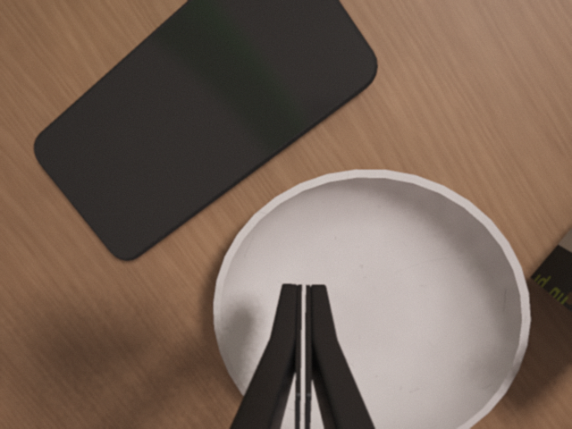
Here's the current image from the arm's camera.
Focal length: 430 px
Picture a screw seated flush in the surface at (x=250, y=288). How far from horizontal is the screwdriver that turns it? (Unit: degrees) 43 degrees
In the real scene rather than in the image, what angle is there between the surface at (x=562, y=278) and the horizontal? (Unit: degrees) 90 degrees
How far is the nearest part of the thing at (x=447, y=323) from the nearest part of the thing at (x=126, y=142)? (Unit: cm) 2.3 cm
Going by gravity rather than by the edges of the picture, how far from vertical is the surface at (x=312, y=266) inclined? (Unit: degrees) 90 degrees
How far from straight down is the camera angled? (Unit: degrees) 14 degrees
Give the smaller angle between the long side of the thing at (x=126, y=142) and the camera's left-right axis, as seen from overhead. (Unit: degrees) 36 degrees
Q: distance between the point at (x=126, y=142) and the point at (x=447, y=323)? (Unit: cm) 16.7 cm
